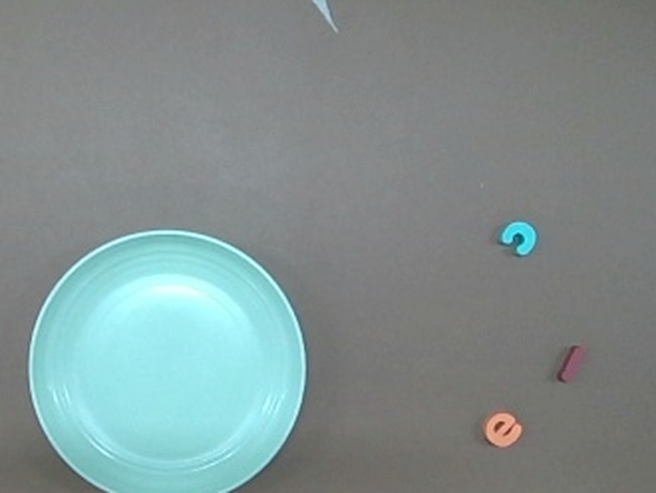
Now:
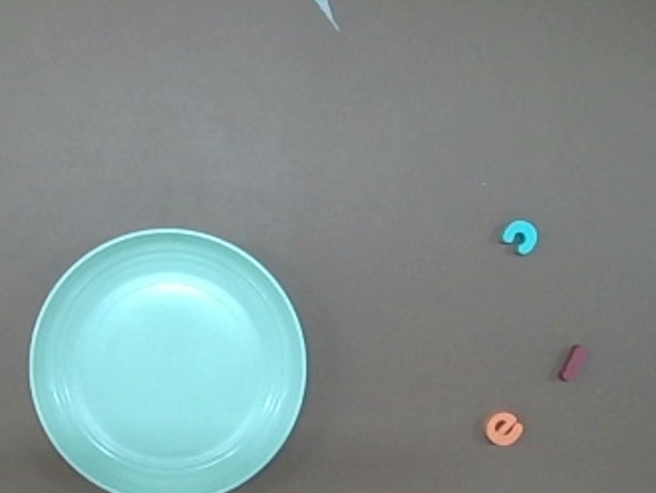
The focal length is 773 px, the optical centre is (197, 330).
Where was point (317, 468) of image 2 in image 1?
[316, 469]
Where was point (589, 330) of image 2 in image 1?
[588, 331]
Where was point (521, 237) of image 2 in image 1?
[520, 238]
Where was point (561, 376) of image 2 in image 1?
[560, 377]
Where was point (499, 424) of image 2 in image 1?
[498, 425]
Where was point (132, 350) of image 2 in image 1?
[131, 352]
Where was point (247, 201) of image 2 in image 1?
[246, 203]
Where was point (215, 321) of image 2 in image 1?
[214, 322]
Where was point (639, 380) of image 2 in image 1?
[638, 381]
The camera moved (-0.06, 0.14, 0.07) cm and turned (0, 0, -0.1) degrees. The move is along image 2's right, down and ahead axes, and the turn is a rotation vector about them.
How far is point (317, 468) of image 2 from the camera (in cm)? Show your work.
In image 1: (316, 469)
Lens distortion: small
Without the rotation = (316, 469) rotated by (0, 0, 0.1) degrees = (316, 469)
Disparity in x = 316 - 317 = -1 px, too small to triangulate
Depth by eye ≈ 58.0 cm
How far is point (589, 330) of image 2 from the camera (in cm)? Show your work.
In image 1: (588, 331)
Lens distortion: small
Without the rotation = (588, 331) rotated by (0, 0, 0.1) degrees = (588, 332)
Disparity in y = 332 - 330 = 2 px, too small to triangulate
Depth by eye ≈ 57.5 cm
